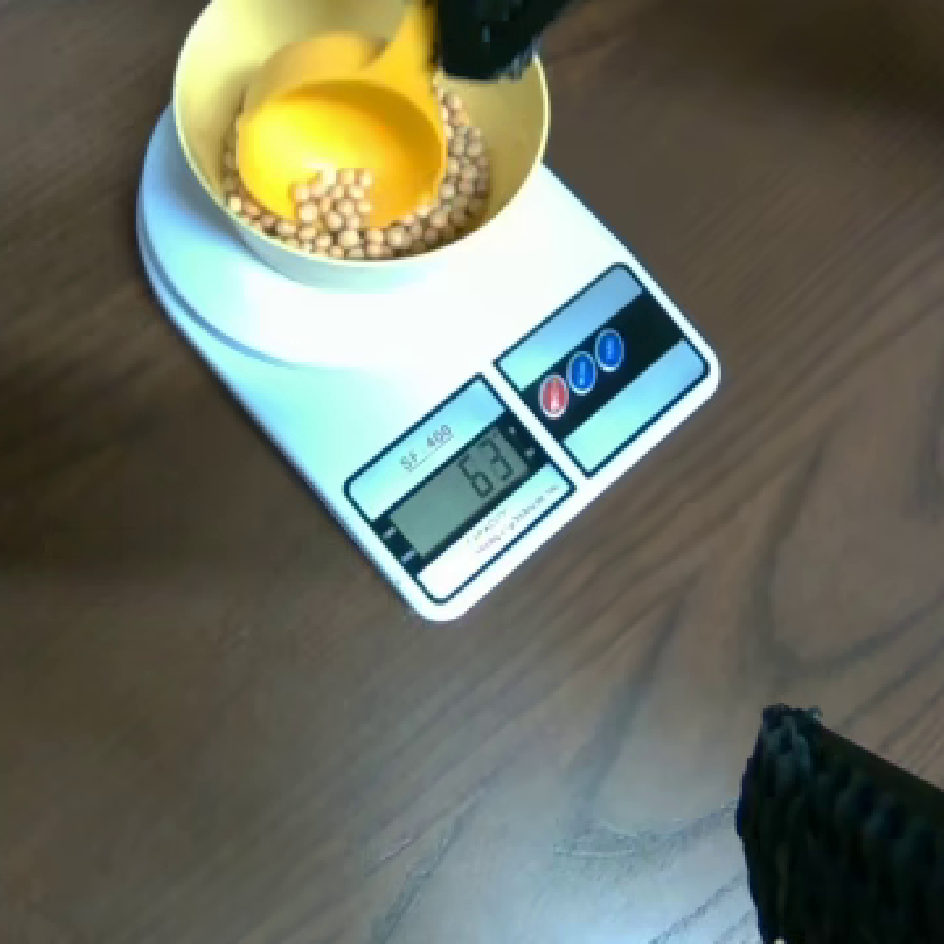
fingertips → the yellow scoop at [339, 103] ... 21.4 centimetres
the pale-yellow bowl at [213, 66] vertical offset from gripper line, gripper frame ... up: 6.9 centimetres
the pale-yellow bowl at [213, 66] ahead of fingertips along the gripper's axis ... 24.3 centimetres
